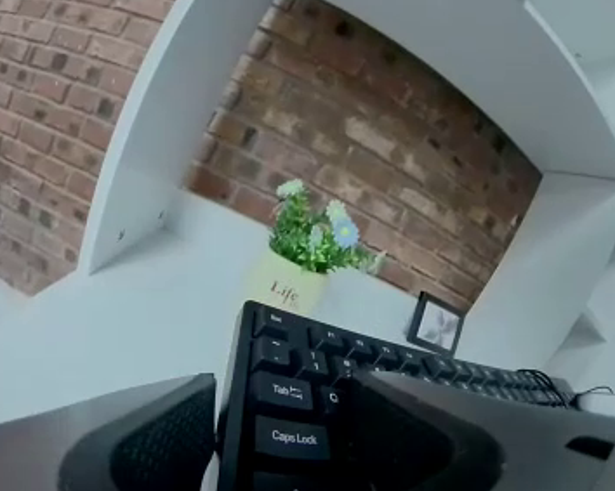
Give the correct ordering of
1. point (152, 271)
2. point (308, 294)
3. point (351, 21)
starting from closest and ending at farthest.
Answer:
1. point (152, 271)
2. point (308, 294)
3. point (351, 21)

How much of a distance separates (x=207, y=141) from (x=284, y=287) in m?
0.33

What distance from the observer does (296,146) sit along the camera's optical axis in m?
0.50

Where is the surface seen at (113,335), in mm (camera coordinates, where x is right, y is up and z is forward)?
(-163, -78, 183)

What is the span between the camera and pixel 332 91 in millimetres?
478

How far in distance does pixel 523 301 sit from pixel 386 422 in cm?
58.4

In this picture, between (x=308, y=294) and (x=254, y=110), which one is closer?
(x=308, y=294)

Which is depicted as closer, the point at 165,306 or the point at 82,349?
the point at 82,349

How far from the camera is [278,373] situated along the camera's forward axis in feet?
0.33

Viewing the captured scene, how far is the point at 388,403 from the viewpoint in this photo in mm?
75

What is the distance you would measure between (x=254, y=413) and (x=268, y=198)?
1.536 ft

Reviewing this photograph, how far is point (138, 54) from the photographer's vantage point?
1.286 ft

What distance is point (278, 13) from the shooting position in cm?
41.5

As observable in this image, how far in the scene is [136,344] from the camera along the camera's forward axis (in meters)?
0.19

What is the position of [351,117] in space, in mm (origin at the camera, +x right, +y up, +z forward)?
(93, 260, 499)

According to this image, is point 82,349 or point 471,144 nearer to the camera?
point 82,349

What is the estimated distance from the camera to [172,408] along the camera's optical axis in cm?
6.2

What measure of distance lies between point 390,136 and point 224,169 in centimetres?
34.9

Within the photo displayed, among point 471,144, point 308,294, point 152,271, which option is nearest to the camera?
point 152,271

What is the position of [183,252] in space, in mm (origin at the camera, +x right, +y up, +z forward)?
(-193, -11, 380)

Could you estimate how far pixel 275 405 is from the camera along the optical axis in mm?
88

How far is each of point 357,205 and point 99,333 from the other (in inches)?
19.63

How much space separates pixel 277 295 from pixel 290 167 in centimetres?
28.0
